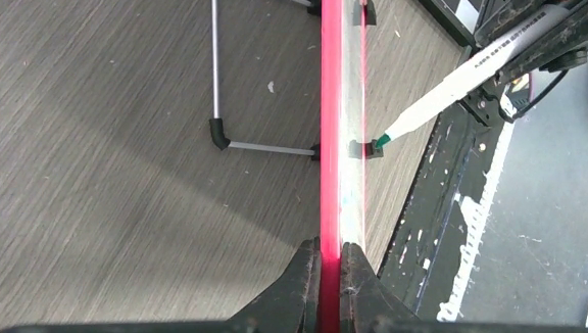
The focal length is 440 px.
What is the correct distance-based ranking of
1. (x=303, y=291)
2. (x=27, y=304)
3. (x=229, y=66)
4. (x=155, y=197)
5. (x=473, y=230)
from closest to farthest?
(x=303, y=291), (x=27, y=304), (x=155, y=197), (x=229, y=66), (x=473, y=230)

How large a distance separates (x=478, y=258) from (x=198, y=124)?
1.225 feet

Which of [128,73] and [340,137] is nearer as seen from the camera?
[340,137]

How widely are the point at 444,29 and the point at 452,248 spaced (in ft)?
0.891

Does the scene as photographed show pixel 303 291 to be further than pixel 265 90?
No

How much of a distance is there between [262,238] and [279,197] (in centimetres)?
4.0

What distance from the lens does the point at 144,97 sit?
1.158 ft

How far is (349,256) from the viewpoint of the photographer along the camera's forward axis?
0.124m

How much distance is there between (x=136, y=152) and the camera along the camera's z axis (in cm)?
34.4

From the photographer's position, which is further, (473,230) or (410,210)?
(473,230)

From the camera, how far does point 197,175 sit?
364mm

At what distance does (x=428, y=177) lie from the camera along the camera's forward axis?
499mm

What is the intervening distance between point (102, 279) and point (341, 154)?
10.01 inches

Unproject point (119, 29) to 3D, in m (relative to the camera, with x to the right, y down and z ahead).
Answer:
(-0.129, -0.102, 0.352)

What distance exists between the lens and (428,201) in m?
0.494

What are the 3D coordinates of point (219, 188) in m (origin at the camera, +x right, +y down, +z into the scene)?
(-0.060, 0.019, 0.372)

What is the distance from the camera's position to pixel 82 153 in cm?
32.5

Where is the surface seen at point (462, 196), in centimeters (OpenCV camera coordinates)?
(20.8, 3.7, 52.4)

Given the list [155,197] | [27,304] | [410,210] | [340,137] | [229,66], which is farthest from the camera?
[410,210]

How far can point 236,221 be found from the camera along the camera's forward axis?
0.374 metres

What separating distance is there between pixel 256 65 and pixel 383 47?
162mm

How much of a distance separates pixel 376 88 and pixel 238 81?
6.33 inches

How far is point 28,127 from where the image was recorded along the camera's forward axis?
1.024 feet
